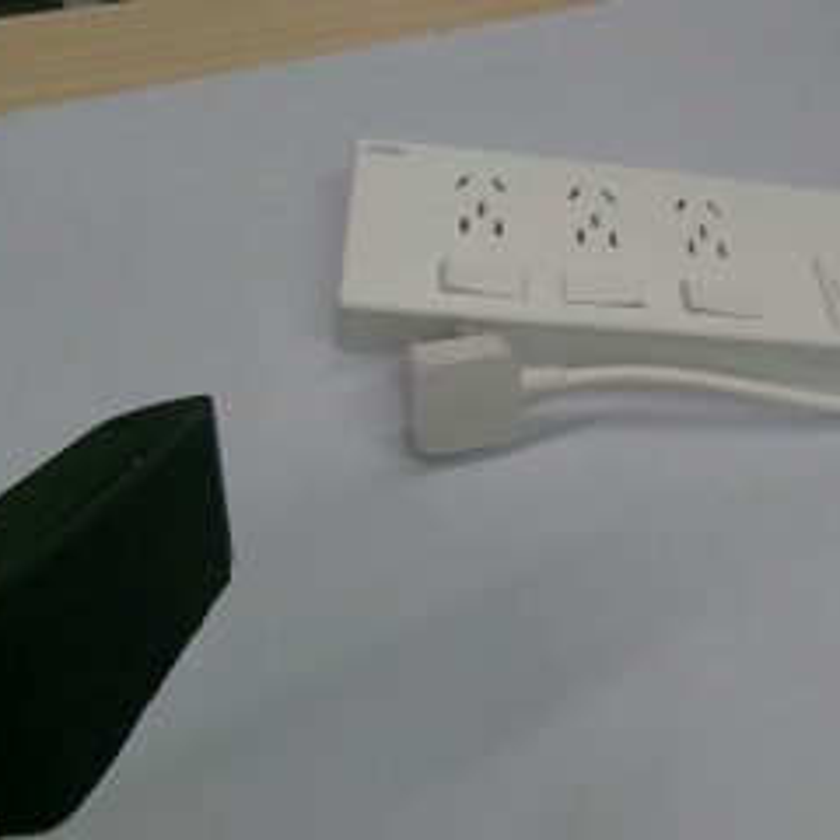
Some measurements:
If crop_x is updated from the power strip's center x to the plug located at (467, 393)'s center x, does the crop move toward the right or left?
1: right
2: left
2
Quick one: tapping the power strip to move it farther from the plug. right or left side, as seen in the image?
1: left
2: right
1
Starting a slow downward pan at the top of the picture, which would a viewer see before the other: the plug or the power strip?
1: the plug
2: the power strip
2
